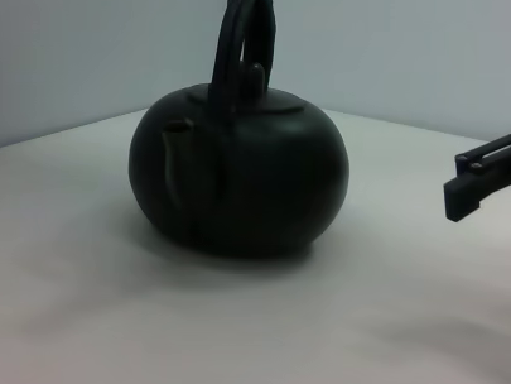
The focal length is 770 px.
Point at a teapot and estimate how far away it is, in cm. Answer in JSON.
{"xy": [239, 174], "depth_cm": 41.6}
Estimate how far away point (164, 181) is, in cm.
43.4
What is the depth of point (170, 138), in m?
0.38
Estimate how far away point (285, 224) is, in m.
0.42
